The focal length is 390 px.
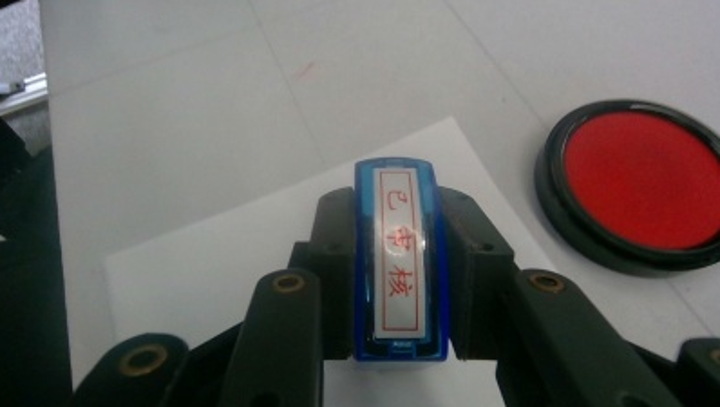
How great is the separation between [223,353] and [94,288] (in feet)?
0.356

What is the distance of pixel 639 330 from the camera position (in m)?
0.130

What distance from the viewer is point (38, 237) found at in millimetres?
216

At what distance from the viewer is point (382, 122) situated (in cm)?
17.0

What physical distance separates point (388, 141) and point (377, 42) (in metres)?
0.058

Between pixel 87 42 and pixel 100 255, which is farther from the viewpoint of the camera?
pixel 87 42

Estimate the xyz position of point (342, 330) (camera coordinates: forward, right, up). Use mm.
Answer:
(78, -3, -25)

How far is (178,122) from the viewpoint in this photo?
17.5cm

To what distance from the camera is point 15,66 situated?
1.055m

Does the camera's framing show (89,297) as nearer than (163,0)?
Yes

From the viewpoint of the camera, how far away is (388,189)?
0.306 ft

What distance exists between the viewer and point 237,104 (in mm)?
178

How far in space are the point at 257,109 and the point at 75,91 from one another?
9.2cm

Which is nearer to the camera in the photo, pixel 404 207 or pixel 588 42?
pixel 404 207

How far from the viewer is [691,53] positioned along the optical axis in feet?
0.587

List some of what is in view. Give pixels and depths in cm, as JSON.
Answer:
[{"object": "blue stamp", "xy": [397, 272], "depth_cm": 8.5}]

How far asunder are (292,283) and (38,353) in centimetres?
15.5

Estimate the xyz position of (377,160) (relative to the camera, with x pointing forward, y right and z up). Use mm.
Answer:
(100, 4, 11)
